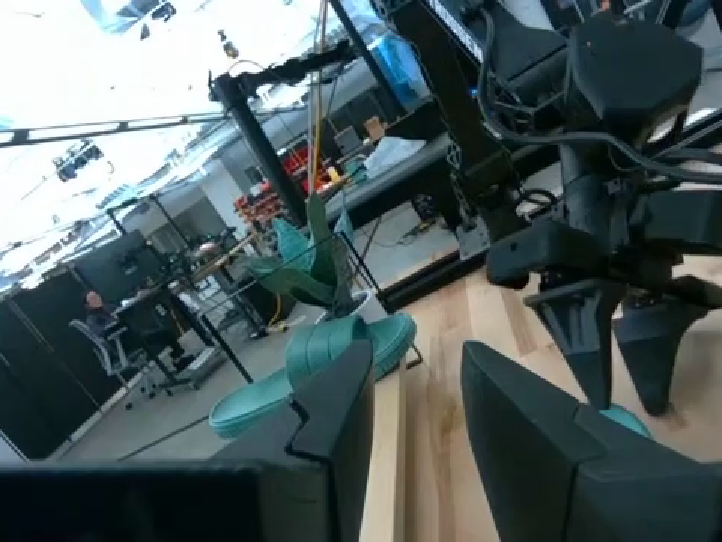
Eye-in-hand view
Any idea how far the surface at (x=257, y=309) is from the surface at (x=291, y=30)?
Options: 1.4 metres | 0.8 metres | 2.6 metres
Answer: 2.6 metres
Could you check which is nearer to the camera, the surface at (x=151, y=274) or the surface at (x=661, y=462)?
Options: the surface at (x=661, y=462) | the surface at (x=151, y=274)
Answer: the surface at (x=661, y=462)
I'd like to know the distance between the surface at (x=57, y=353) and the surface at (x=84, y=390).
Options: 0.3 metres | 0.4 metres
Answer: 0.4 metres
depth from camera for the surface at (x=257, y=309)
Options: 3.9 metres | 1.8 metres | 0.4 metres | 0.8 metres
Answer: 3.9 metres
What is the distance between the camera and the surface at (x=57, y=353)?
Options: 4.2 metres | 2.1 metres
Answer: 4.2 metres
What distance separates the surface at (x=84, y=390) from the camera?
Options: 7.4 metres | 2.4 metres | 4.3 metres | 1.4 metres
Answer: 4.3 metres
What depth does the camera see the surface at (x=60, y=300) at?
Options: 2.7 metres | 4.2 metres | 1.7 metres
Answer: 4.2 metres
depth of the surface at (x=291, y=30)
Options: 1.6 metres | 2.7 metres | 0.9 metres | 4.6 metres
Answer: 4.6 metres
